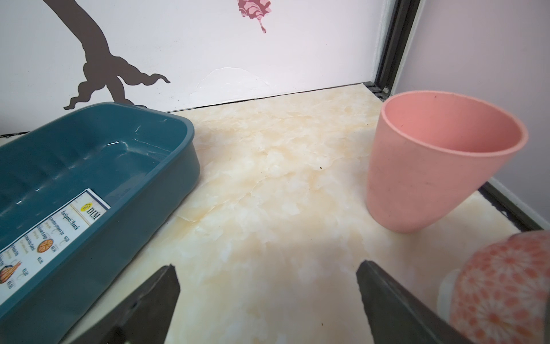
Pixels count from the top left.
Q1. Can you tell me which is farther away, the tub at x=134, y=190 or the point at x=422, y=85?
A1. I'd go with the point at x=422, y=85.

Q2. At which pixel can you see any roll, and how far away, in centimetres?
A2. I don't see the roll anywhere in the frame.

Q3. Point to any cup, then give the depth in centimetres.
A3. x=431, y=167, 14 cm

